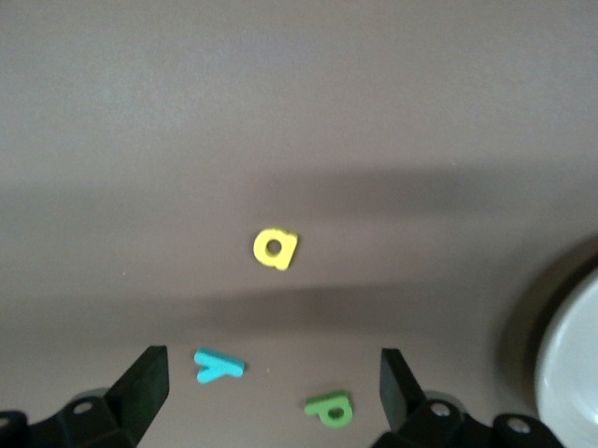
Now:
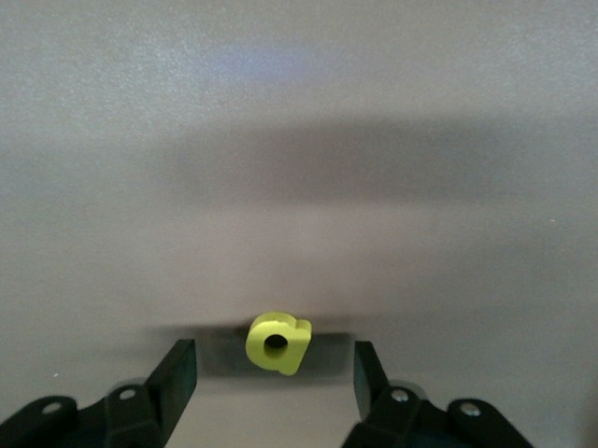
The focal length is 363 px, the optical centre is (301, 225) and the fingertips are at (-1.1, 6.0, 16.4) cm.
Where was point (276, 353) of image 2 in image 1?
[273, 254]
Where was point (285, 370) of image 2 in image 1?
[280, 265]
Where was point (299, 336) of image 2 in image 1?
[289, 239]
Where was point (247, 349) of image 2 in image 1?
[252, 249]
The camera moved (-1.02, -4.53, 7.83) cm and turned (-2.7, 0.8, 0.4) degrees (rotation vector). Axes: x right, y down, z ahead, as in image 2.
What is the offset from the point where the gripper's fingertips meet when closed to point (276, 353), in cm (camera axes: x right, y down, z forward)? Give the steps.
Match in image 1: (273, 254)
Lens distortion: small
Corrected for the turn = (273, 254) rotated by (2.7, -0.8, -0.4) degrees = (268, 237)
Disparity in y = 237 − 353 = -116 px
Pixels from centre = 237 − 225 = 12 px
Depth = (focal length × move down − pixels from centre × move ahead) / disparity = (363 × (-4.53) − 12 × 7.83) / (-116) = (-1644.39 − 93.96) / (-116) = -1738.35 / (-116) = 15.0 cm
Right of the camera = (x − centre x) × depth / focal length = (276 − 301) × 15.0 / 363 = -1.0 cm
Down from the camera = (y − centre y) × depth / focal length = (353 − 225) × 15.0 / 363 = 5.3 cm
From the fingertips = (right, down, depth) − fingertips = (-1.0, 5.3, 15.0) − (-1.1, 6.0, 16.4) = (0.1, -0.7, -1.4) cm
Is that point where the fingertips would close? yes
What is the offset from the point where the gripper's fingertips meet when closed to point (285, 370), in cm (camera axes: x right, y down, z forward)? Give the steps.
Match in image 1: (280, 265)
Lens distortion: small
Corrected for the turn = (280, 265) rotated by (2.7, -0.8, -0.4) degrees = (275, 248)
Disparity in y = 248 − 370 = -122 px
Pixels from centre = 248 − 225 = 23 px
Depth = (focal length × move down − pixels from centre × move ahead) / disparity = (363 × (-4.53) − 23 × 7.83) / (-122) = (-1644.39 − 180.09) / (-122) = -1824.48 / (-122) = 15.0 cm
Right of the camera = (x − centre x) × depth / focal length = (285 − 301) × 15.0 / 363 = -0.7 cm
Down from the camera = (y − centre y) × depth / focal length = (370 − 225) × 15.0 / 363 = 6.0 cm
From the fingertips = (right, down, depth) − fingertips = (-0.7, 6.0, 15.0) − (-1.1, 6.0, 16.4) = (0.4, 0.0, -1.4) cm
Is that point where the fingertips would close? yes
